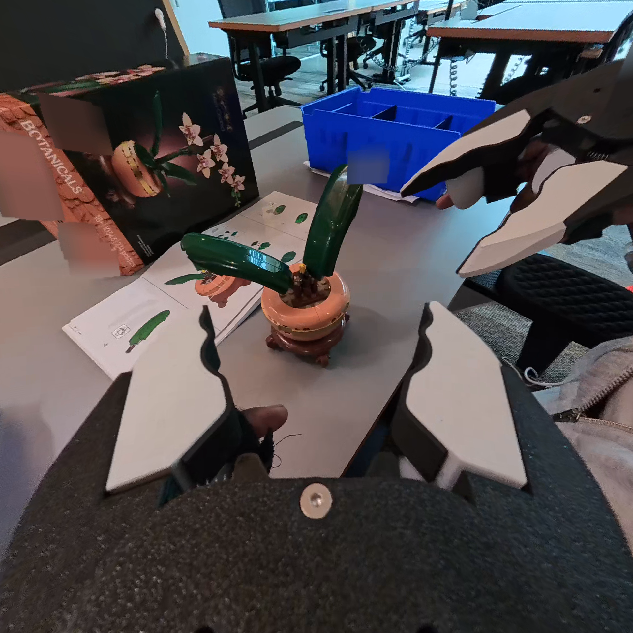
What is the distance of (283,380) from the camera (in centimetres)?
26.5

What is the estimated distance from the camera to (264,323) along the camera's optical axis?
311 mm

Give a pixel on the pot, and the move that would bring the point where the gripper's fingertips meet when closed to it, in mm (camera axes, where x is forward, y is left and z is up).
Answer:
(306, 310), offset (83, 9, -3)

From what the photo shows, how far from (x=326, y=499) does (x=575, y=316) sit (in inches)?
17.81

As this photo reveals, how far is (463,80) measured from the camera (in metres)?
3.29

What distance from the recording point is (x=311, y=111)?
0.49m

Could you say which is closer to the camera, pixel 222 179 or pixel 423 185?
pixel 423 185

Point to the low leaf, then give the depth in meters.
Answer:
(236, 260), 0.186 meters

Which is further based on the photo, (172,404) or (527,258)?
(527,258)

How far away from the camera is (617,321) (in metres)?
0.34

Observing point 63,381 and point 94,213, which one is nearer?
point 63,381

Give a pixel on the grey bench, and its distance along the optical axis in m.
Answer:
(394, 260), 0.371 m

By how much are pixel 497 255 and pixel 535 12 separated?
2.40 m

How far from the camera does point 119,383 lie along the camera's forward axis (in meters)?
0.08

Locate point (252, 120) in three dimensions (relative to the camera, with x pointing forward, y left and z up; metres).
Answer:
(0.785, 0.189, 0.578)

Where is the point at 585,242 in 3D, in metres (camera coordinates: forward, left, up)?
(1.426, -1.442, 0.397)

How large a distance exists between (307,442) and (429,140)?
433mm

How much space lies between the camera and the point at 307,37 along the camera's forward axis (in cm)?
204.2

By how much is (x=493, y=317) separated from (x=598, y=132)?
119.7 centimetres

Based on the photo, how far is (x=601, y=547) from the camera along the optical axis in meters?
0.05
